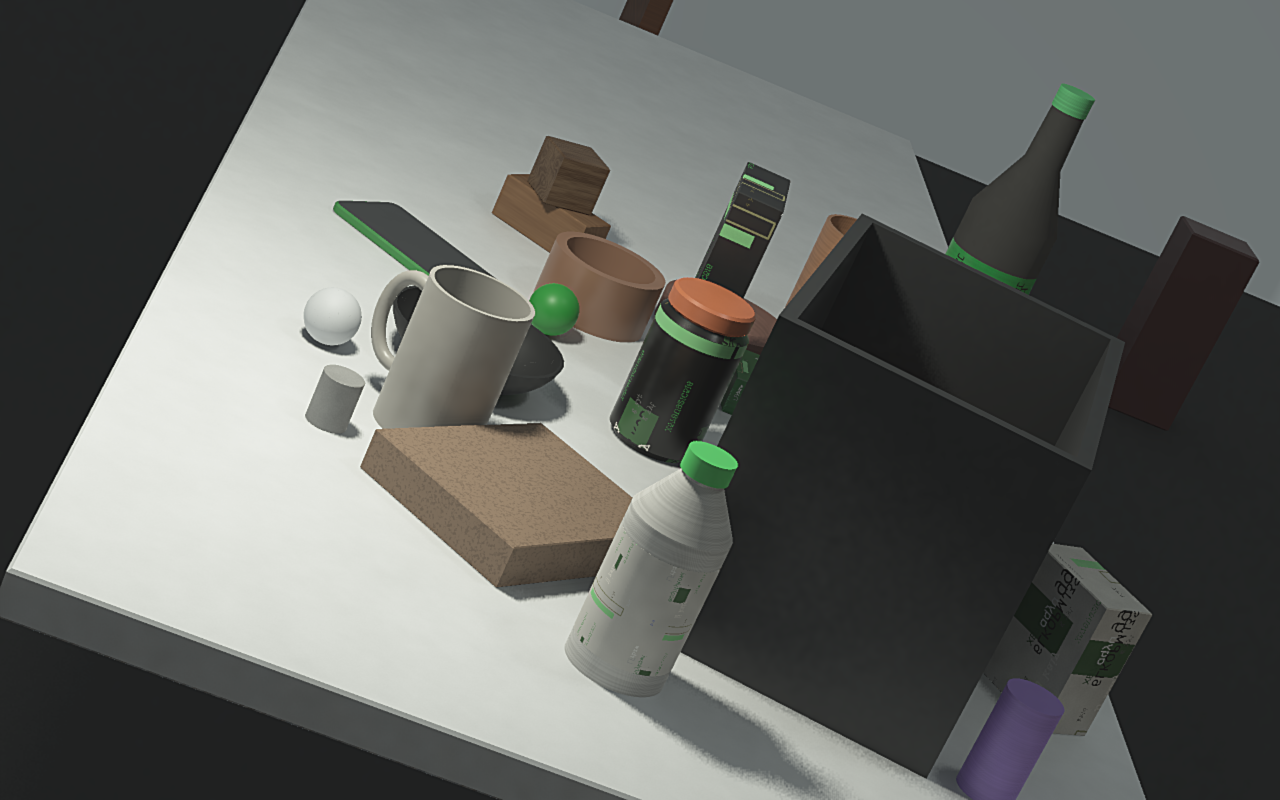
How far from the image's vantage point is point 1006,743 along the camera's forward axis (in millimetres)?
1513

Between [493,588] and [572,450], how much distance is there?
18.4cm

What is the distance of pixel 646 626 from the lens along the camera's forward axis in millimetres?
1448

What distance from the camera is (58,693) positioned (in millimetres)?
2642

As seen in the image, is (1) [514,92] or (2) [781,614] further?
(1) [514,92]

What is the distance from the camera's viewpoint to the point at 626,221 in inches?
89.87

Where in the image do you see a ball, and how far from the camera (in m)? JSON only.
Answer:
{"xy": [332, 316], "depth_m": 1.724}

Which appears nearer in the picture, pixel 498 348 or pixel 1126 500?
pixel 498 348

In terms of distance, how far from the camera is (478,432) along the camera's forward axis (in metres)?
1.643

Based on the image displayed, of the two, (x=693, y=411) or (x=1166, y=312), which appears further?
(x=1166, y=312)

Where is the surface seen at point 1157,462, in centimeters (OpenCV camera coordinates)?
(100.4, 12.1, 492.5)

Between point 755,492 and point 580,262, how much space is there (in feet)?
1.659

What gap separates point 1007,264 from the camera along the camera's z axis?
2.048 metres

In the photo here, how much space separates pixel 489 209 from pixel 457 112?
0.804 ft

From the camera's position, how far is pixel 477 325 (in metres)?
1.620

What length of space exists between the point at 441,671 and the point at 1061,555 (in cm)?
47.5

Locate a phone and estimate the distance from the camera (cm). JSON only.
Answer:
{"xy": [402, 236], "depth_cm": 198.1}

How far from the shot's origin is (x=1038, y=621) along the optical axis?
1669 millimetres

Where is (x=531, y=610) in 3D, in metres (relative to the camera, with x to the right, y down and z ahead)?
(-0.065, 0.125, 1.514)
